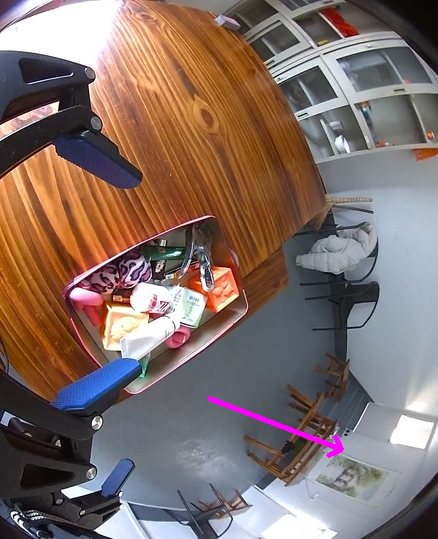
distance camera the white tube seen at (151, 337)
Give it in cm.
23.6 centimetres
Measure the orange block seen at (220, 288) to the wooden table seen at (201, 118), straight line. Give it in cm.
34.0 centimetres
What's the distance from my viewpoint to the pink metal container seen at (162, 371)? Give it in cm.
28.0 centimetres
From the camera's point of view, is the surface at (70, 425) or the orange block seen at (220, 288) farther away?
the orange block seen at (220, 288)
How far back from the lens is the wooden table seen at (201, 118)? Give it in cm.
33.7 centimetres
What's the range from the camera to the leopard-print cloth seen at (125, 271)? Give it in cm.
24.6 centimetres
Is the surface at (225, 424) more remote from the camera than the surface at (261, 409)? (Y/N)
N
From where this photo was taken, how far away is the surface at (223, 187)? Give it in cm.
37.7 centimetres
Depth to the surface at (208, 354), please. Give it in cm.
134.5 centimetres
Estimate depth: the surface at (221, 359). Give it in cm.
141.5 centimetres
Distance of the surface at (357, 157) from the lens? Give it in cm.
122.6 centimetres
